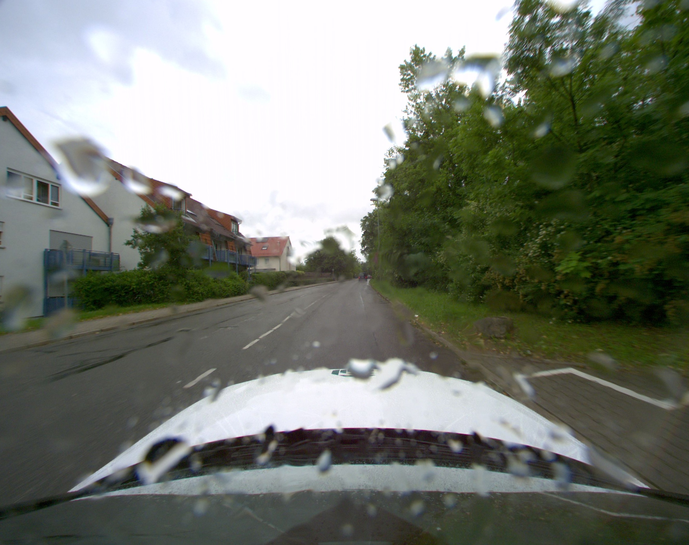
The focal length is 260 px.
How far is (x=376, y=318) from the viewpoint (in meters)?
8.70

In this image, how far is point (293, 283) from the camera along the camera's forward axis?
36.7m

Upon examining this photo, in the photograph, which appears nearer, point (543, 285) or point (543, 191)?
point (543, 285)

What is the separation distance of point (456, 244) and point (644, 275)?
7526mm

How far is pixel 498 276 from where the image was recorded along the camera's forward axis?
7.12 m

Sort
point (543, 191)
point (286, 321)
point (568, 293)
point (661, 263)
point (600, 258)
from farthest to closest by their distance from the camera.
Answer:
point (286, 321)
point (543, 191)
point (568, 293)
point (600, 258)
point (661, 263)

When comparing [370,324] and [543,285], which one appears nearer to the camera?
[543,285]

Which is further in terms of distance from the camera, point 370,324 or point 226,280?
point 226,280

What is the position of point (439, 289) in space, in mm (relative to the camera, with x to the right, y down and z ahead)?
(4472, 887, 12732)

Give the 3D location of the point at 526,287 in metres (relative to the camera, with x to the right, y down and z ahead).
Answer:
(4.18, 0.37, 6.10)

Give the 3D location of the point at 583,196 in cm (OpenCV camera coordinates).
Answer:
(462, -144, 508)

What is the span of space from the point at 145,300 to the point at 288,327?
42.4 ft

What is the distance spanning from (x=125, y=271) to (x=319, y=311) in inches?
549

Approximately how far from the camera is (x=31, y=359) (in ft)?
17.9

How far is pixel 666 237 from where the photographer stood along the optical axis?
12.4 feet

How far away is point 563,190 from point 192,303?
18010 mm

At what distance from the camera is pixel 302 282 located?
39002mm

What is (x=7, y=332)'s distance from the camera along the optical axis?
7.87m

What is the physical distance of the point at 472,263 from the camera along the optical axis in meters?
8.92

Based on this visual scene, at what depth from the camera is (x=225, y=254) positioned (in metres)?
24.9

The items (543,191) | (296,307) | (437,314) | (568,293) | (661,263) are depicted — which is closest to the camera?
(661,263)

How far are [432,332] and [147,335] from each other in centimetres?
792

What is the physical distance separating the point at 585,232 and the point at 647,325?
1910 mm
